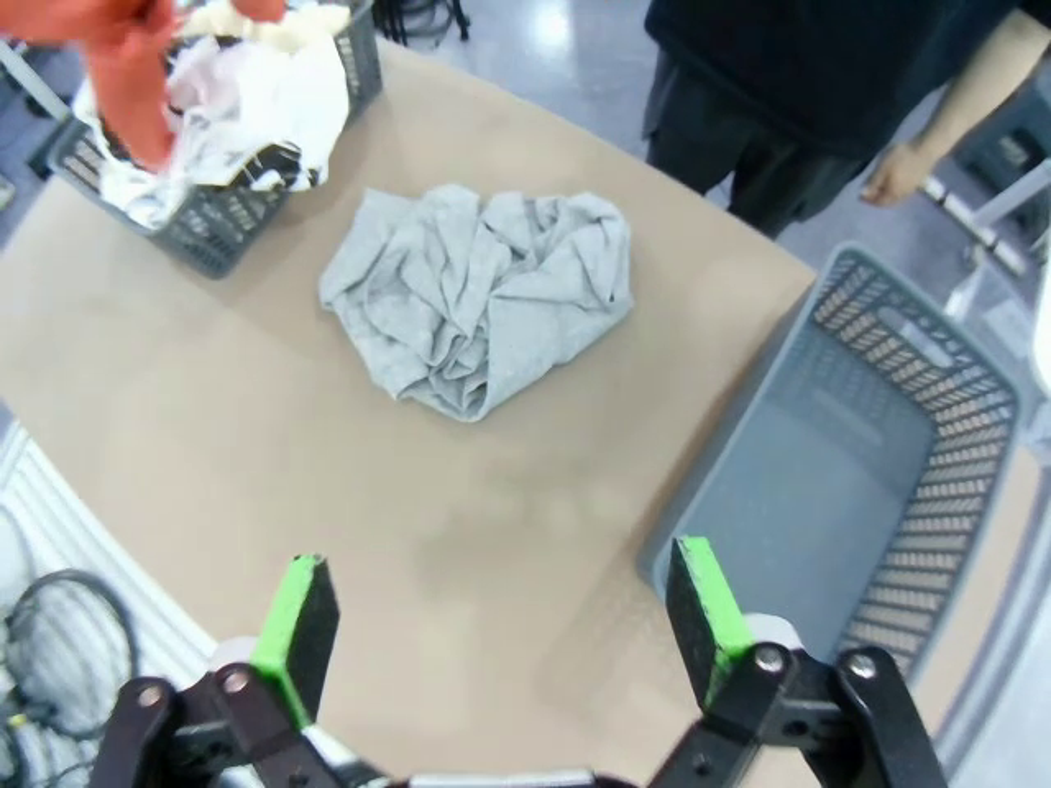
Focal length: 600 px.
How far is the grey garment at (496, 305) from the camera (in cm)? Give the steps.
Physical size ≈ 26.4 cm
Edge pixels: (321, 295), (626, 313)
Apparent size = √((626 − 321)² + (313 − 295)²) = 306 px
Distance from the camera = focal length × physical size / apparent size = 600 × 26.4 / 306 = 51.8 cm
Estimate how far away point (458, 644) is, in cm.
45.9
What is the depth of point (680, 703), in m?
0.448
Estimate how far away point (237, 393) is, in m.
0.499
